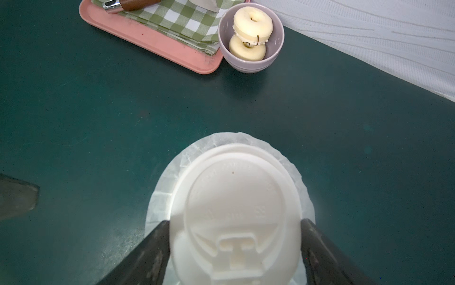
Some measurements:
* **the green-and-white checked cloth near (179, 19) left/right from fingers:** left: 11.3 cm
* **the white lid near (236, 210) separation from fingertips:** 1.2 cm
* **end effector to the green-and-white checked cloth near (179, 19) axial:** 35.9 cm
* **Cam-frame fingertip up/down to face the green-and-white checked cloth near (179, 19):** up
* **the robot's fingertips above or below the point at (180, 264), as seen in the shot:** above
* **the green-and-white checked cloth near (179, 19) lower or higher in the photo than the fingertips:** higher
